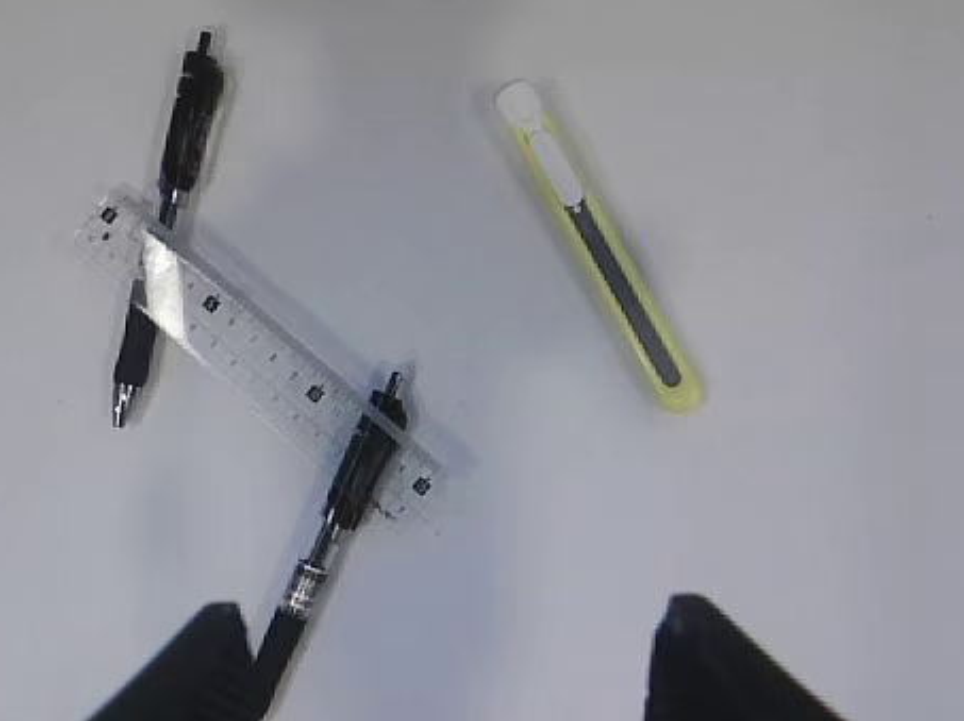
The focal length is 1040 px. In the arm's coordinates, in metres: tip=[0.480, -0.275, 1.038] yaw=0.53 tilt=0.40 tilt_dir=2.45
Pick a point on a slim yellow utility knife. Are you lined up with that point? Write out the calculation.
Slim yellow utility knife: pixel (599, 243)
Spot straight below the gripper: (532, 448)
Gap right in the image ≈ 0.023 m
Gap up in the image ≈ 0.070 m
Image right, in the arm's axes = (cos(yaw), sin(yaw)) = (cos(0.53), sin(0.53)) = (0.863, 0.506)
Image up, in the arm's axes = (-sin(yaw), cos(yaw)) = (-0.506, 0.863)
Move = gap right × image right + gap up × image up = 0.023 × (0.863, 0.506) + 0.070 × (-0.506, 0.863) = (-0.016, 0.072) m
Goal = tip + move = (0.480, -0.275) + (-0.016, 0.072) = (0.464, -0.203) m
Length of the move = √((-0.016)² + 0.072²) = 0.074 m
Lined up (within 0.02 m)? 0.074 ≥ 0.02, so no
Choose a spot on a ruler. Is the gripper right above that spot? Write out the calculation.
Ruler: pixel (201, 303)
Spot straight below the gripper: (532, 448)
Gap right in the image ≈ -0.118 m
Gap up in the image ≈ 0.052 m
Image right, in the arm's axes = (cos(yaw), sin(yaw)) = (cos(0.53), sin(0.53)) = (0.863, 0.506)
Image up, in the arm's axes = (-sin(yaw), cos(yaw)) = (-0.506, 0.863)
Move = gap right × image right + gap up × image up = -0.118 × (0.863, 0.506) + 0.052 × (-0.506, 0.863) = (-0.128, -0.015) m
Goal = tip + move = (0.480, -0.275) + (-0.128, -0.015) = (0.352, -0.290) m
Length of the move = √((-0.128)² + (-0.015)²) = 0.129 m
Lined up (within 0.02 m)? 0.129 ≥ 0.02, so no
